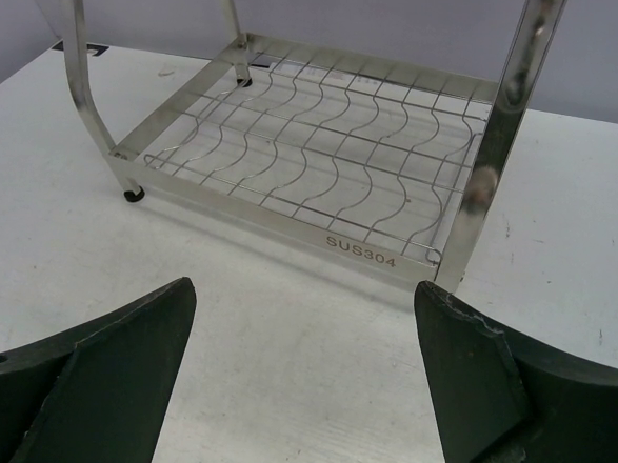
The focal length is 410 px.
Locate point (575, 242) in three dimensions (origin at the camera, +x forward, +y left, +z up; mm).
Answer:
(422, -280, -12)

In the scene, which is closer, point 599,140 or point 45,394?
point 45,394

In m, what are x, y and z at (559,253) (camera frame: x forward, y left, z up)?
(0.415, -0.259, -0.022)

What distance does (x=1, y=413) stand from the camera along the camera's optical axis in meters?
0.061

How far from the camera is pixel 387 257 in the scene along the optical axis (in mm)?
349

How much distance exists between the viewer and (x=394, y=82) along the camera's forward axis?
0.546 metres

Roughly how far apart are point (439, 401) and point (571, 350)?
1.013 ft

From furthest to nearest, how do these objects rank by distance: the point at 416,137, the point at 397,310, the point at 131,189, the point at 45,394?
the point at 416,137
the point at 131,189
the point at 397,310
the point at 45,394

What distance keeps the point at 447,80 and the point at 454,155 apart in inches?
3.60

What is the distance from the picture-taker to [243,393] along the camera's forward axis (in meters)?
0.353

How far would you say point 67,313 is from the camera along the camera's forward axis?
418 millimetres

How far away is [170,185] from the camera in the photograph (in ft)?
1.451

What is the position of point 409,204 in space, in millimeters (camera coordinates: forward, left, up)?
(469, -114, 30)

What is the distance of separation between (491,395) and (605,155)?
54.5 centimetres

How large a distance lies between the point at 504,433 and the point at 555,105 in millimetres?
604

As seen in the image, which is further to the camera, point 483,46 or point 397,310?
point 483,46

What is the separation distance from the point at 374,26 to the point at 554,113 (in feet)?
0.908

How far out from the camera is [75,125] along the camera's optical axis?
0.619 m

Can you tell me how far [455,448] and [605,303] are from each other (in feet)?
1.197

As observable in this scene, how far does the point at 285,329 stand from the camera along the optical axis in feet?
1.271

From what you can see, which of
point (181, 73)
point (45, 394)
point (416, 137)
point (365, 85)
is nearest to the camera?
point (45, 394)

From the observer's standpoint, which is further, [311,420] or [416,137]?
[416,137]

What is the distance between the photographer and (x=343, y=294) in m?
0.406
